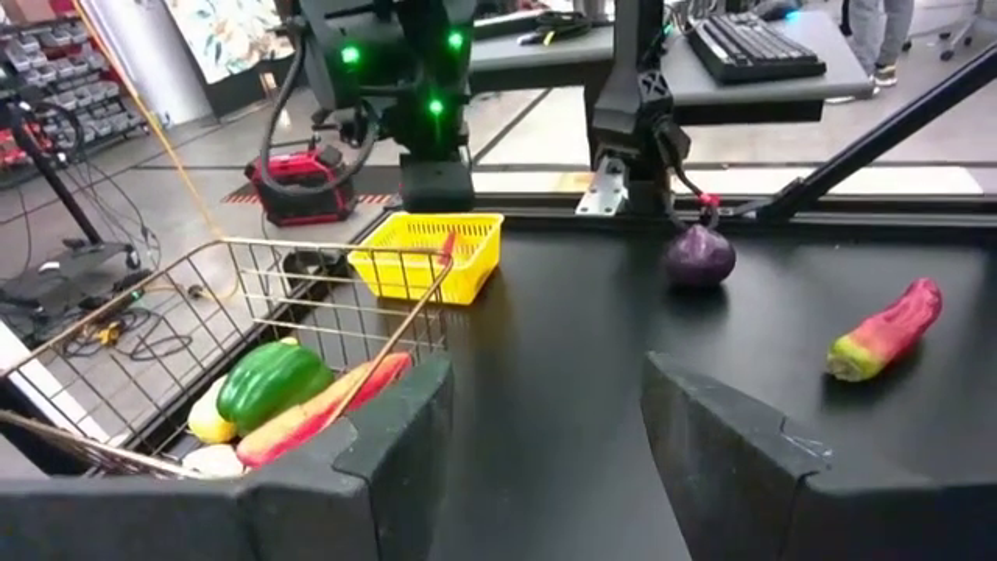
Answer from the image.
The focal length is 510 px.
Which way along the image's horizontal axis does the green pepper need to go to meet the round purple onion? Reply with left or right.
right
As seen in the frame, should the round purple onion be carried up or down to reach the green pepper?
down
From this view, does the round purple onion appear narrower than 4.5 cm? Write 1 for yes and 0 for no.
0
